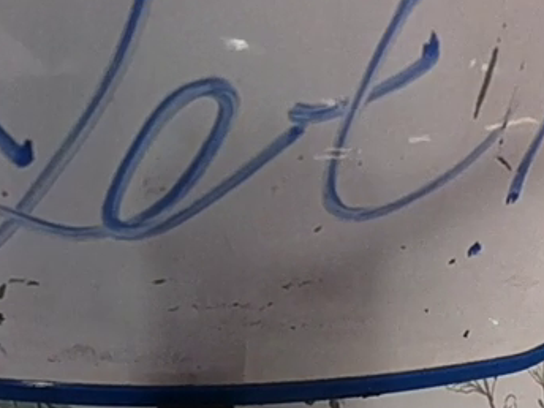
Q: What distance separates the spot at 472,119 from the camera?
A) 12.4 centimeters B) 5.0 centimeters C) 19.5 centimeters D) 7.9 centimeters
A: D
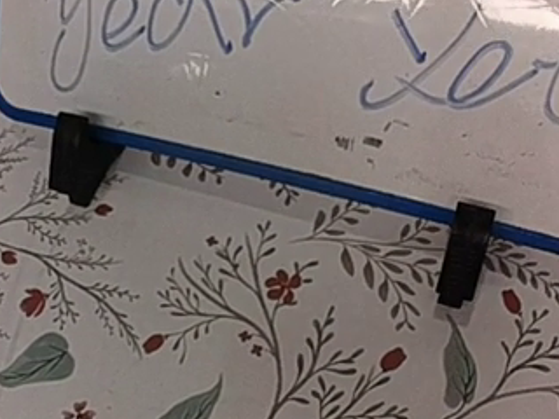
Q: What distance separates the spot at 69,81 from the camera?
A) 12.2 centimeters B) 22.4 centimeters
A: B
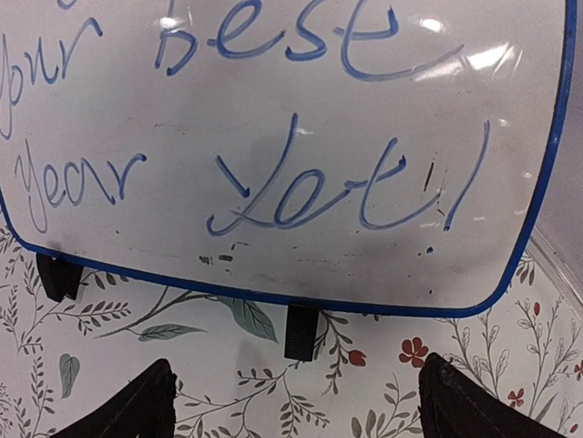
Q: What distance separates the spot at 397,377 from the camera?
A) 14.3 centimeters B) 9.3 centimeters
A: A
